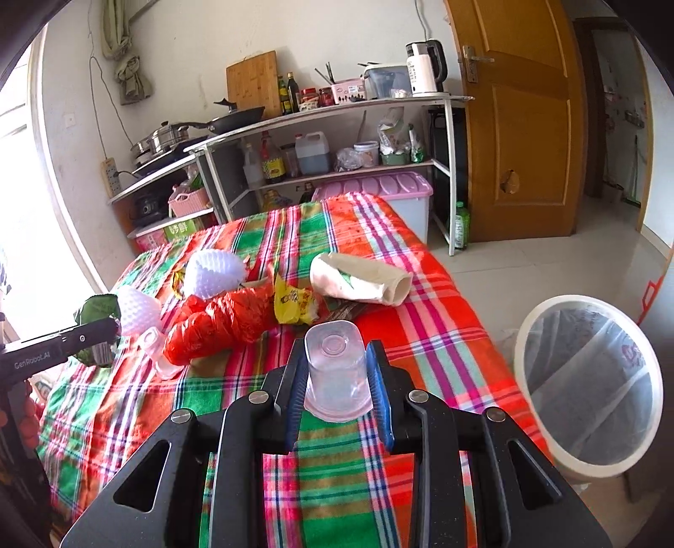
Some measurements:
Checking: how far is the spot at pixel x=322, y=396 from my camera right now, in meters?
0.127 metres.
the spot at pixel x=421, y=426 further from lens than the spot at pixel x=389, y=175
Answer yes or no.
No.
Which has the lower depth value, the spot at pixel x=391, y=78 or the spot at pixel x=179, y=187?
The spot at pixel x=391, y=78.
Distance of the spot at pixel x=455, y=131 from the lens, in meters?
0.974 metres.
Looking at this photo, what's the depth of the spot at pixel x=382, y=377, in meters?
0.087 metres.
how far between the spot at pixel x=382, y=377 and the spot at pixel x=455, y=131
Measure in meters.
1.284 metres.
